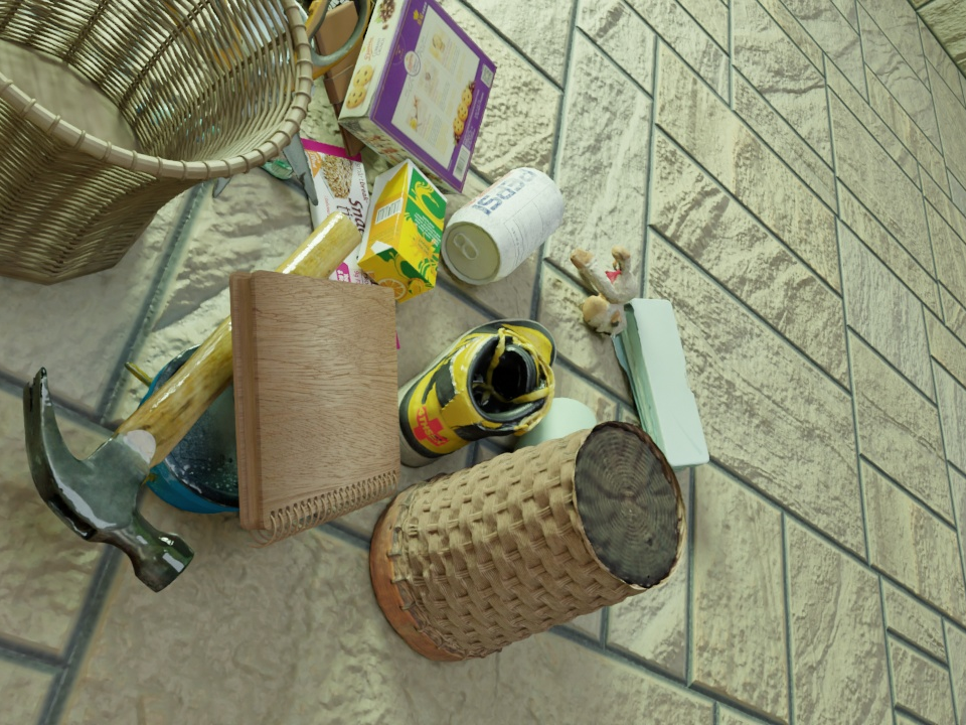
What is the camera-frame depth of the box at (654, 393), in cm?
104.4
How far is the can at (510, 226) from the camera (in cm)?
92.1
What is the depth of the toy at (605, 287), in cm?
102.8
